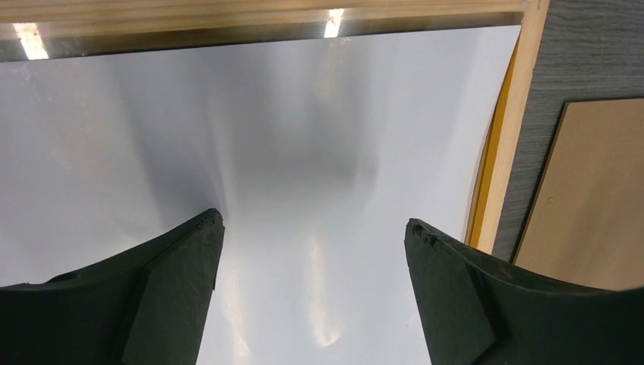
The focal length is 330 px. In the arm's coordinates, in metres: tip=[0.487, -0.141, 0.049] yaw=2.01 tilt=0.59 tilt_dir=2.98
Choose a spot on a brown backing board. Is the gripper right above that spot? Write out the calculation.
Brown backing board: at (582, 245)
Going straight down, the gripper lands at: (297, 200)
Error right in the picture ≈ 0.268 m
Error up in the picture ≈ -0.090 m
Picture right, in the arm's axes = (cos(yaw), sin(yaw)) = (cos(2.01), sin(2.01)) = (-0.425, 0.905)
Picture up, in the arm's axes = (-sin(yaw), cos(yaw)) = (-0.905, -0.425)
Move = error right × picture right + error up × picture up = 0.268 × (-0.425, 0.905) + (-0.090) × (-0.905, -0.425) = (-0.032, 0.281) m
Target = tip + move = (0.487, -0.141) + (-0.032, 0.281) = (0.455, 0.140) m
Length of the move = √((-0.032)² + 0.281²) = 0.283 m
Lined up (within 0.02 m)? 0.283 ≥ 0.02, so no
